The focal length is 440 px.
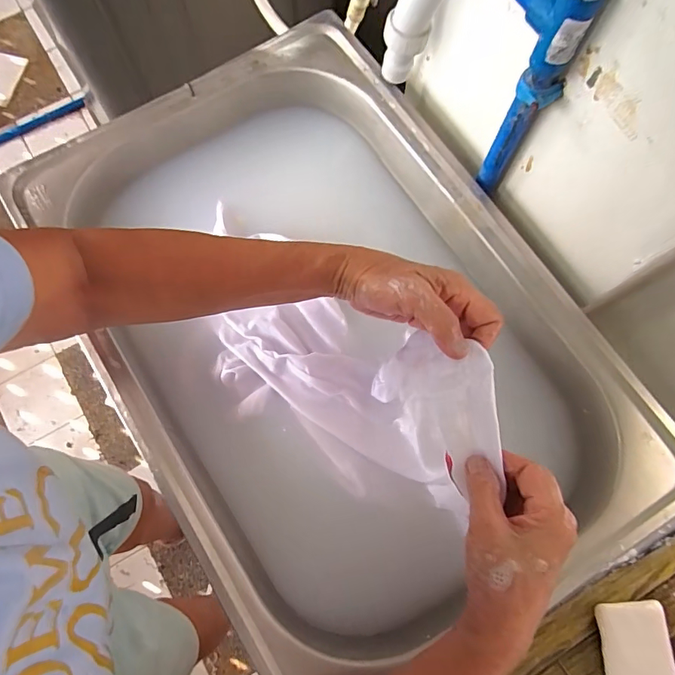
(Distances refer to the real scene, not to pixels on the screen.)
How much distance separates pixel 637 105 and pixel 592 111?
1.44 inches

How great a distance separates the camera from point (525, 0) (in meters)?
0.340

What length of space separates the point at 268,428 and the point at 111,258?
20.8 cm

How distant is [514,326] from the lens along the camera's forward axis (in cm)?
45.9

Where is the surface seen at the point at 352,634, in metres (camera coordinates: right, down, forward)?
(0.013, 0.265, 0.368)

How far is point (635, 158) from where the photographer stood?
350 mm

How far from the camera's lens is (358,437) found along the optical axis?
1.400 ft

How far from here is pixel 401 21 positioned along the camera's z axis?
0.783 ft

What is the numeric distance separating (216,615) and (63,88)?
5.285 feet

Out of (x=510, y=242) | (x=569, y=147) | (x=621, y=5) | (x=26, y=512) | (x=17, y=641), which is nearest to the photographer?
(x=17, y=641)

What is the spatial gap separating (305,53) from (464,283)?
0.350 m

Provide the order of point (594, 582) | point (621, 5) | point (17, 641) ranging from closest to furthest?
point (17, 641), point (621, 5), point (594, 582)

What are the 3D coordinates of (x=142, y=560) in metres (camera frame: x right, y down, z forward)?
(-0.506, 0.582, 1.059)

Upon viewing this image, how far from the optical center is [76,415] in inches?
45.69

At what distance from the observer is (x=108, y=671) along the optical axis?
241mm

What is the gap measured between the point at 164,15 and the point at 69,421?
95.7 cm

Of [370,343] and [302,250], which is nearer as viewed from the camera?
[302,250]

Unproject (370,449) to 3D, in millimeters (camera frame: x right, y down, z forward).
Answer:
(31, 111, 424)

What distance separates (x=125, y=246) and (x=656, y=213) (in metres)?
0.392

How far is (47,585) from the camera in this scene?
204 mm

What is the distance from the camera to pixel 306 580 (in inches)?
15.82

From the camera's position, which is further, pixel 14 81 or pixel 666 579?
pixel 14 81

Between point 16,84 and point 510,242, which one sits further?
point 16,84
